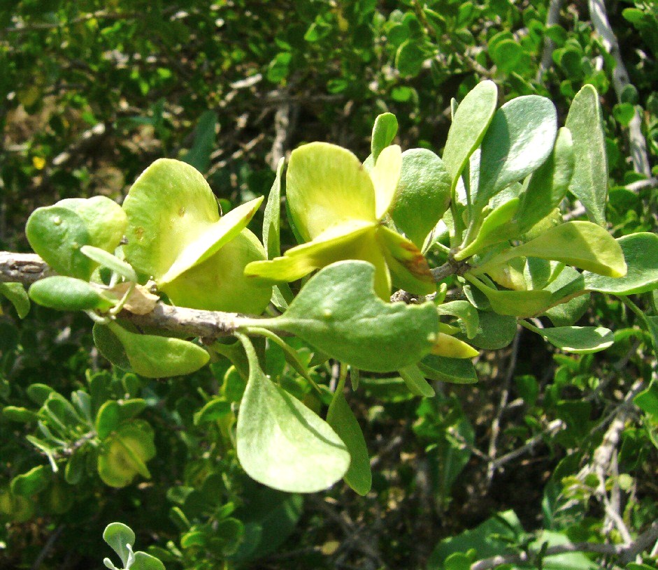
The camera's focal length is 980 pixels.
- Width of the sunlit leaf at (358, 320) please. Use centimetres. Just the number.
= 1.6
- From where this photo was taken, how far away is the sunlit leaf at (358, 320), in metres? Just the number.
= 0.156
